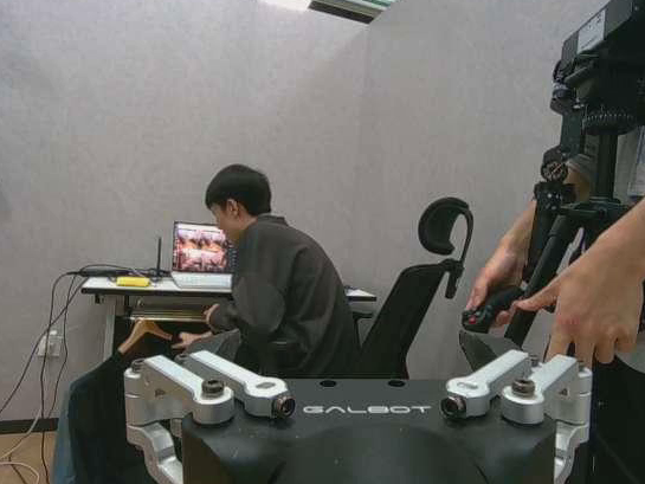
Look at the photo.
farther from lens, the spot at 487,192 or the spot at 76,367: the spot at 76,367
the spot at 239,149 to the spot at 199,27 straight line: 0.6 m
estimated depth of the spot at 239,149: 2.3 m
